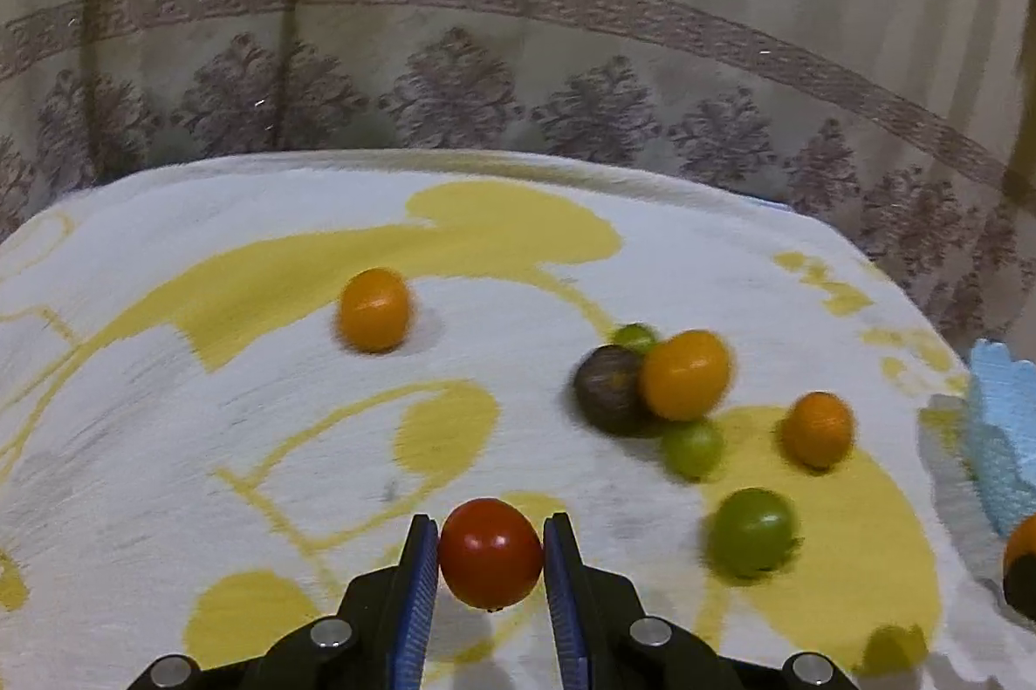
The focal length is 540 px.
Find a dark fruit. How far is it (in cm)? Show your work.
Location: (607, 390)
Edges: (601, 347), (621, 436)
Size in the image = sqrt((621 - 601)**2 + (436 - 347)**2) = 91 px
Actual size ~ 4.1 cm
Depth = focal length * actual size / size in the image = 540 * 4.1 / 91 = 24.3 cm
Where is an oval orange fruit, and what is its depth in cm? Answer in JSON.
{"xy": [684, 374], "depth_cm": 20.5}
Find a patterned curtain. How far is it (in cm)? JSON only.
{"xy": [409, 37], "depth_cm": 39.9}
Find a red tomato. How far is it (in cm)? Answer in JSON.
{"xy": [490, 553], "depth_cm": 11.1}
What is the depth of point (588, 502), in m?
0.212
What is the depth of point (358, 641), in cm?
7.7
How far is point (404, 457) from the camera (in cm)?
21.6
